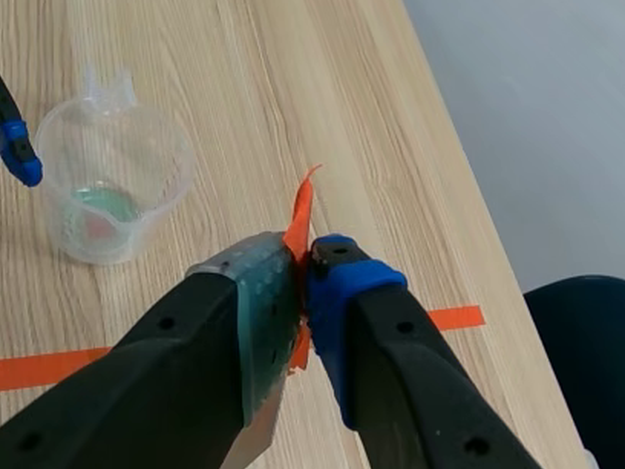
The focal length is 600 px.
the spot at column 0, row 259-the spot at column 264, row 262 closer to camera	spot at column 264, row 262
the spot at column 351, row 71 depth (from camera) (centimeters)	65
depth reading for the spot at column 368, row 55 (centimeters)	67
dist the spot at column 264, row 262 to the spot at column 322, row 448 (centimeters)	35
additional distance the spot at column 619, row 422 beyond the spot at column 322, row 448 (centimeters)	11
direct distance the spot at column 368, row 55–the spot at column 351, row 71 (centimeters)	4
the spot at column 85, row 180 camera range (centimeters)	46
